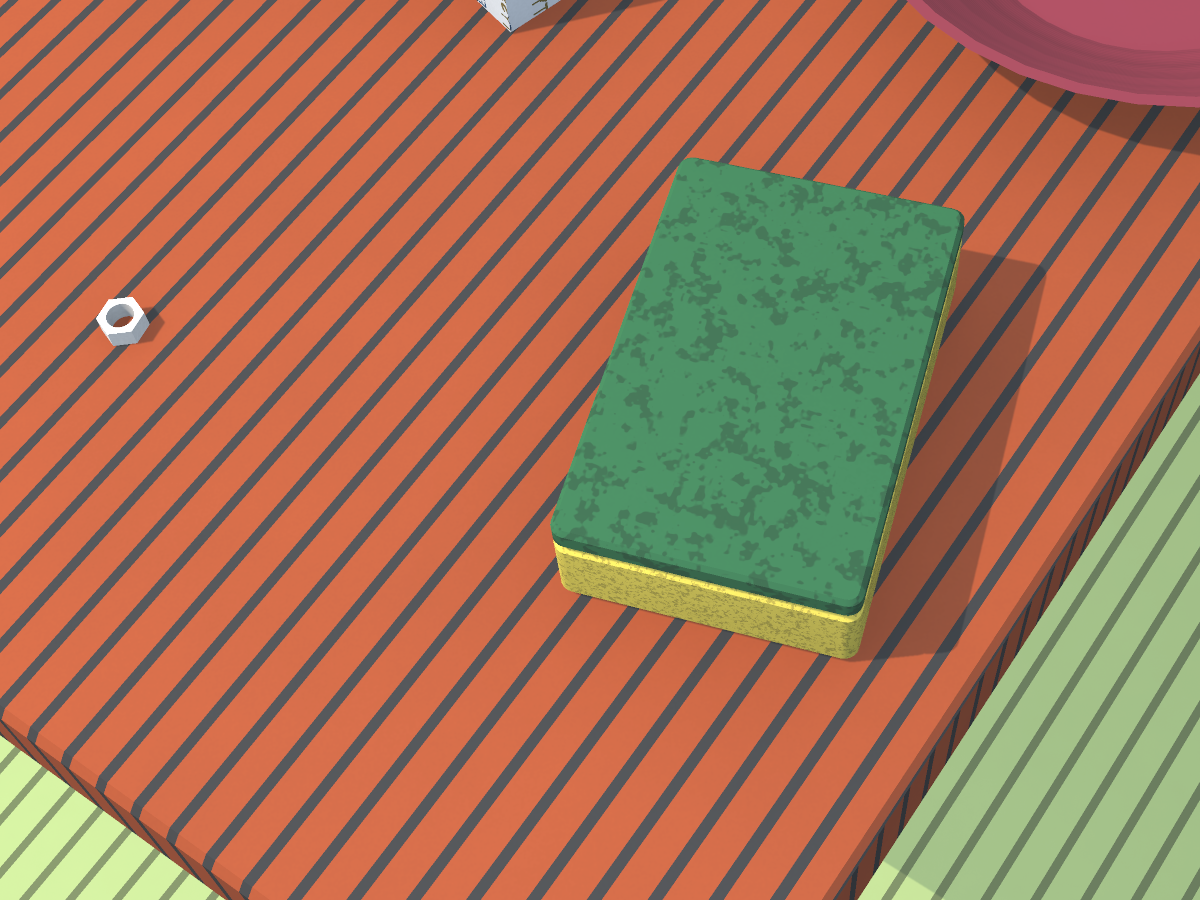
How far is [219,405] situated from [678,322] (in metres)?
0.107

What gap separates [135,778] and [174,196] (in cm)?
14.8

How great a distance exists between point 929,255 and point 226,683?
172mm

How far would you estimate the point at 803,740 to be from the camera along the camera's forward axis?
1.292 ft

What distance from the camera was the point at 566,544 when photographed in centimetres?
39.3

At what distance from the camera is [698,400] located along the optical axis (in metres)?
0.403

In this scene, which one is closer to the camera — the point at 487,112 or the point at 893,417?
the point at 893,417

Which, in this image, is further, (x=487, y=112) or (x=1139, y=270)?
(x=487, y=112)

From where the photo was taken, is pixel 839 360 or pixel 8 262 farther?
pixel 8 262

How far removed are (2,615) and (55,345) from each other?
68 millimetres

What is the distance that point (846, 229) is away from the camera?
42.2 centimetres

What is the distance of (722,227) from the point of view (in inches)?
16.73

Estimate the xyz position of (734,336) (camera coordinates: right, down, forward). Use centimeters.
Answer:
(2.8, -2.4, 41.1)

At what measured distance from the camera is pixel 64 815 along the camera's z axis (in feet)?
4.161

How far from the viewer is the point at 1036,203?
17.93 inches

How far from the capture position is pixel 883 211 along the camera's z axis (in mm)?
424

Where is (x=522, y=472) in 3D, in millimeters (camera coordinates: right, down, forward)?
(-17, 5, 429)
